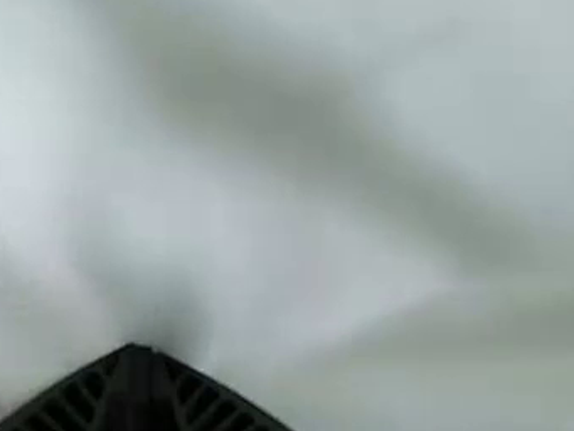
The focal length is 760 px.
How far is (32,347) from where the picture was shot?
132 millimetres

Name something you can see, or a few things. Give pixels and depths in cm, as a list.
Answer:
- white shirt (157, 159): 13.3 cm

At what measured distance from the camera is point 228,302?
5.50 inches

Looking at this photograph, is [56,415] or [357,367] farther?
[357,367]

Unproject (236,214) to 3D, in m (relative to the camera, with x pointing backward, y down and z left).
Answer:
(-0.138, 0.000, 0.009)

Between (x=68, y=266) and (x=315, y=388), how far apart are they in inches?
2.05

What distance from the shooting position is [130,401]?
0.124 meters

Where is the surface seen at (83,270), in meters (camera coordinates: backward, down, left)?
(-0.134, 0.010, 0.037)

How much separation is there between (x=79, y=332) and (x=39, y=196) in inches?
1.03

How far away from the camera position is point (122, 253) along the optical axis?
0.442 feet

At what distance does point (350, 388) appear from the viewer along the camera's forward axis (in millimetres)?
146

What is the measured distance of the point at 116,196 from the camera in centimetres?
13.3

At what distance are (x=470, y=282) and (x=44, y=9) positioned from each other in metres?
0.091

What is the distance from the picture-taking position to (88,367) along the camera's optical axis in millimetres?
128

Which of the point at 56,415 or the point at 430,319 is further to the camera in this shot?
the point at 430,319

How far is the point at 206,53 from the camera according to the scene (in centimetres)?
13.1

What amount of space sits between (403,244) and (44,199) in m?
0.066
